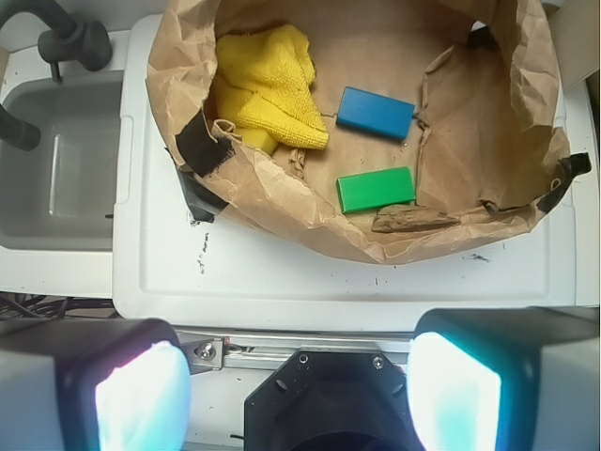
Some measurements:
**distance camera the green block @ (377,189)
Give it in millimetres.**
~254 millimeters

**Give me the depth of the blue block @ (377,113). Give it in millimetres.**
~255 millimeters

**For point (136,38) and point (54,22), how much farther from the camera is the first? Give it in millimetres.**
~46 millimeters

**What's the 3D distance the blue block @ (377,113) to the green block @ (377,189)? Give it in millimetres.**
~64 millimeters

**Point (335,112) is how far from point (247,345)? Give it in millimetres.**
~217 millimeters

